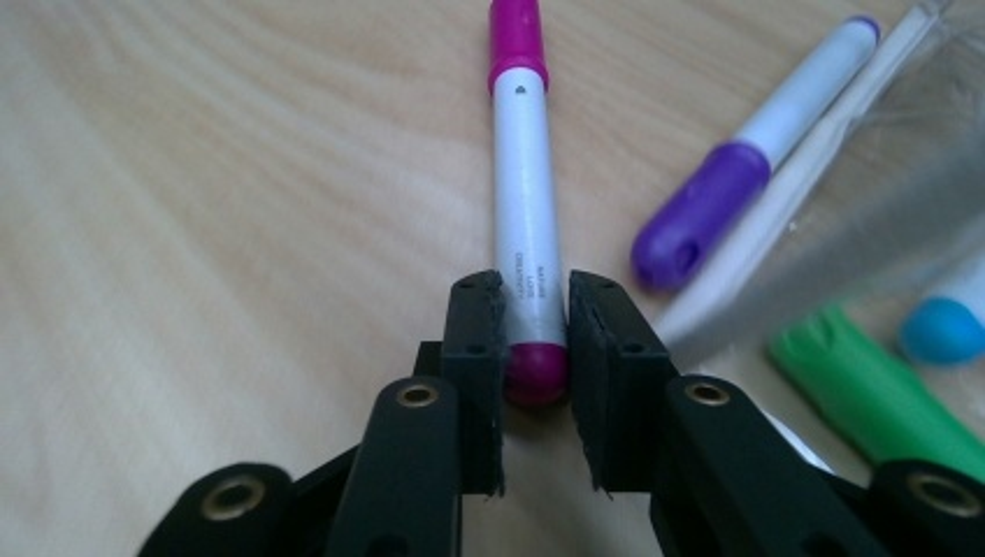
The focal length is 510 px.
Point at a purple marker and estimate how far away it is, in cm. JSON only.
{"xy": [688, 226], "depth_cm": 11.9}
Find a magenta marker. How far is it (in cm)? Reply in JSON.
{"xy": [528, 258], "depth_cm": 9.7}
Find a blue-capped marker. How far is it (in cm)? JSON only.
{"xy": [942, 330], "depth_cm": 10.6}
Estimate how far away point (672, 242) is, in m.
0.116
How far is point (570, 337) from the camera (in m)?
0.091
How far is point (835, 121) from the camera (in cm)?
15.3
